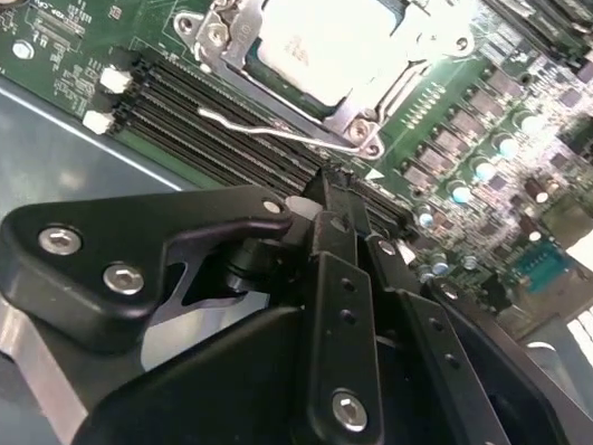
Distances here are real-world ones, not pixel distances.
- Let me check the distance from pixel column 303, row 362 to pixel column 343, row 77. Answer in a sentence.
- The estimated distance from pixel column 343, row 77 to pixel column 303, row 362 is 0.132 m.
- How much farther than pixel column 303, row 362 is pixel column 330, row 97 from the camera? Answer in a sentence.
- Along the optical axis, pixel column 330, row 97 lies beyond pixel column 303, row 362 by 0.109 m.
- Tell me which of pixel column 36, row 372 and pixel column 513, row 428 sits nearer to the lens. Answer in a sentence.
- Measured from the camera, the closer of pixel column 36, row 372 and pixel column 513, row 428 is pixel column 36, row 372.
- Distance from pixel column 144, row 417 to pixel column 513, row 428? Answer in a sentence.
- A straight line from pixel column 513, row 428 to pixel column 144, row 417 would be 0.075 m long.
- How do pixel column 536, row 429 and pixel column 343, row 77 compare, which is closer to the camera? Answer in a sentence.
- Of pixel column 536, row 429 and pixel column 343, row 77, nearest the camera position is pixel column 536, row 429.
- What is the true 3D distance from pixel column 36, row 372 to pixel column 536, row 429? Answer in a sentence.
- A straight line from pixel column 36, row 372 to pixel column 536, row 429 would be 0.091 m long.
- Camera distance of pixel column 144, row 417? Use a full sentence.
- The camera's distance to pixel column 144, row 417 comes out to 0.056 m.
